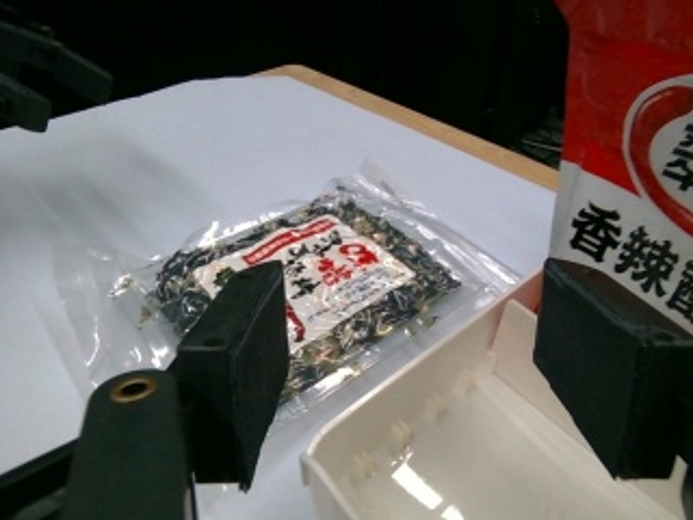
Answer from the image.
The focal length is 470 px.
pixel (592, 81) minus pixel (676, 44) depth: 0.042 metres
pixel (514, 29) minus pixel (40, 141) depth: 0.972 metres
pixel (98, 365) minus pixel (609, 261) depth: 0.069 metres
pixel (468, 330) z distance from camera: 0.242 metres
